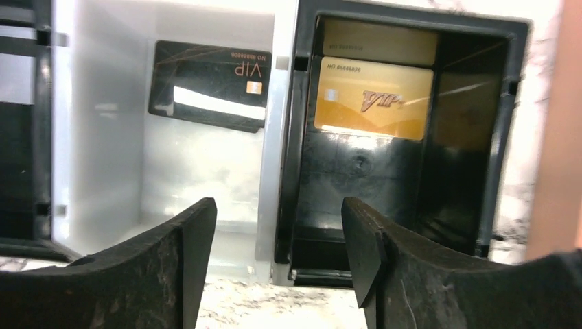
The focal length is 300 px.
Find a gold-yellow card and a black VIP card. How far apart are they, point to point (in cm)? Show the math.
Gold-yellow card: pixel (373, 94), depth: about 23.1 cm
Black VIP card: pixel (211, 79), depth: about 22.3 cm
Difference across the image: about 12.4 cm
Depth difference = 23.1 - 22.3 = 0.8 cm
Straight-line distance = sqrt(difference across the image^2 + depth difference^2) = sqrt(12.4^2 + 0.8^2) = 12.4 cm
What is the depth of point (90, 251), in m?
0.177
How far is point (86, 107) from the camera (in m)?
0.164
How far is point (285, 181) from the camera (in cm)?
15.8
